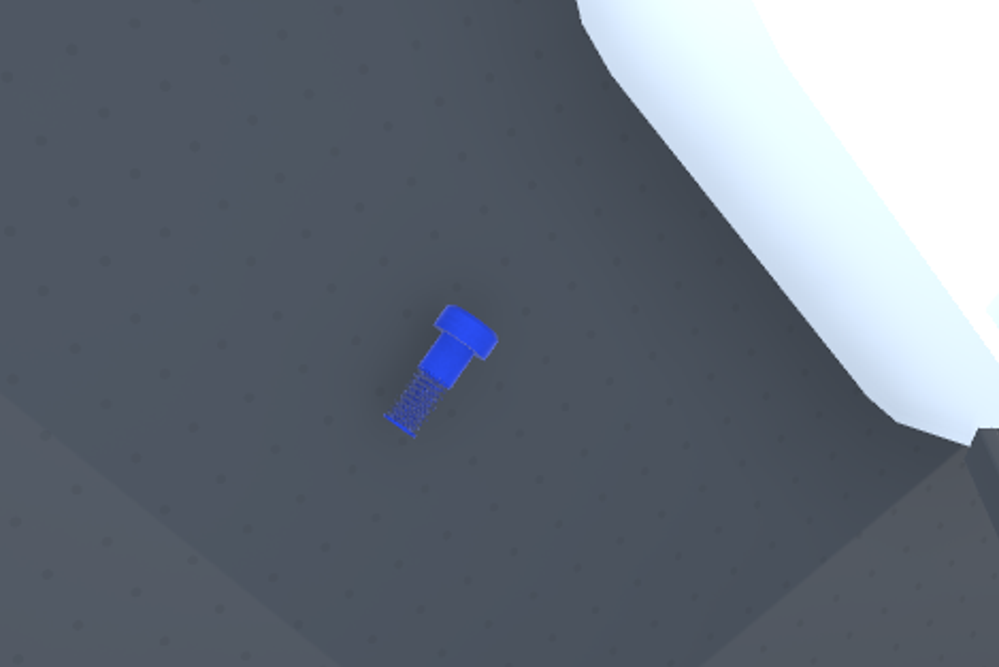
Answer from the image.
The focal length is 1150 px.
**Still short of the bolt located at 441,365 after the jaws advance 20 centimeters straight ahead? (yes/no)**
no

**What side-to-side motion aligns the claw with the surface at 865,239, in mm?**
About 77 millimeters right.

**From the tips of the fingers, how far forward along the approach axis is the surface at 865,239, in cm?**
8.7 centimeters ahead.

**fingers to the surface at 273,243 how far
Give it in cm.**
The gap is 10.7 centimeters.

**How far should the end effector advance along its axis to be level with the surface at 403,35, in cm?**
Still 12.0 centimeters.

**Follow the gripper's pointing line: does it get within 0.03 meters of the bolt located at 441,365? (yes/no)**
no

